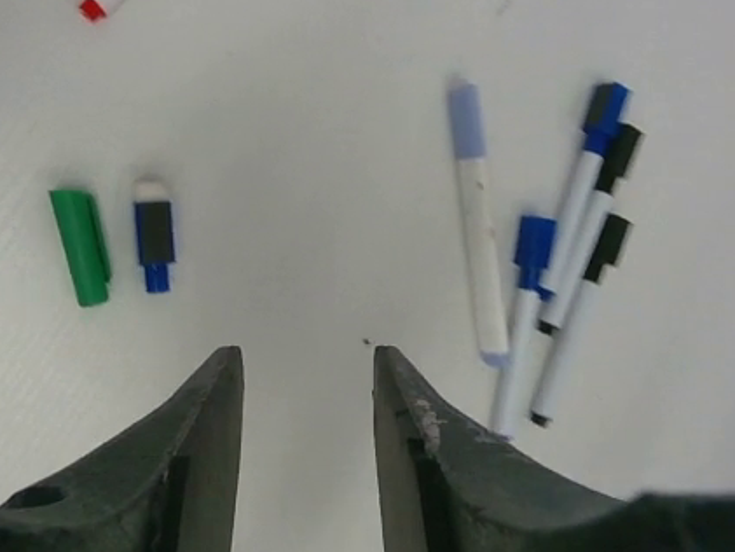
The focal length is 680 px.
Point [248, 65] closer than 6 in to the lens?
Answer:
No.
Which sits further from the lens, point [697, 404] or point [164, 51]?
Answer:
Point [697, 404].
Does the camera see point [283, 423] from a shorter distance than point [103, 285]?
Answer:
No.
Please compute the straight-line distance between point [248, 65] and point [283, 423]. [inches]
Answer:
5.5 in.
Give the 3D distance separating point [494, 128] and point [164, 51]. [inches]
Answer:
5.7 in.
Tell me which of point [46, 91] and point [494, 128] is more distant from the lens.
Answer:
Point [494, 128].
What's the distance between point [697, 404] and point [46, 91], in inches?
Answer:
13.6 in.
